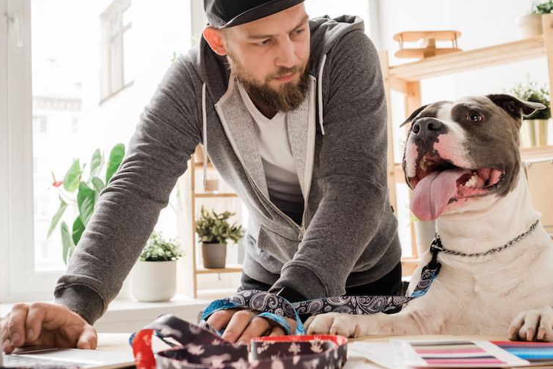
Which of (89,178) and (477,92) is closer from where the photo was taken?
(89,178)

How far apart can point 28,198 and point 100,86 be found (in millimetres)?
686

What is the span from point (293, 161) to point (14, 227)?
1620mm

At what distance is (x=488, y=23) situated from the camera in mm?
3341

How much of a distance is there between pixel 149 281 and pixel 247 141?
130cm

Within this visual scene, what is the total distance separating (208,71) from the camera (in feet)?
4.75

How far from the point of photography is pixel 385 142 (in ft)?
4.24

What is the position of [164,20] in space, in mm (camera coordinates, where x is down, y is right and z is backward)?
(-921, -628, -3091)

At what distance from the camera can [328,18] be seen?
1575 mm

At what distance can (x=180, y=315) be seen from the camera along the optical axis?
2425 millimetres

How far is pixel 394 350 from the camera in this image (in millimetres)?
640

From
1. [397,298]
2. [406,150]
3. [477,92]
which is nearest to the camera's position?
[397,298]

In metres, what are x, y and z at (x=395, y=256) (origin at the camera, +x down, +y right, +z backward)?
(0.21, 0.34, -1.60)

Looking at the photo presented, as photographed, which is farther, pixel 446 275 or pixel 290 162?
pixel 290 162

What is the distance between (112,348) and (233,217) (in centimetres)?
236

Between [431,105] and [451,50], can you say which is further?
[451,50]

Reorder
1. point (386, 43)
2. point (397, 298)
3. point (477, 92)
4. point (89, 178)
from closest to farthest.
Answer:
point (397, 298), point (89, 178), point (477, 92), point (386, 43)

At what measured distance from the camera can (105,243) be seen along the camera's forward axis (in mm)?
1157

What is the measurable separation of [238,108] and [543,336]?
3.04 ft

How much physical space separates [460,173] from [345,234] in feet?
1.05

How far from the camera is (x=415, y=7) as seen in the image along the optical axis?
379 cm

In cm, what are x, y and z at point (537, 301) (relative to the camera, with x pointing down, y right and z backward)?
(22, 49, -105)

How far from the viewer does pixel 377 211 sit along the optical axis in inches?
46.2
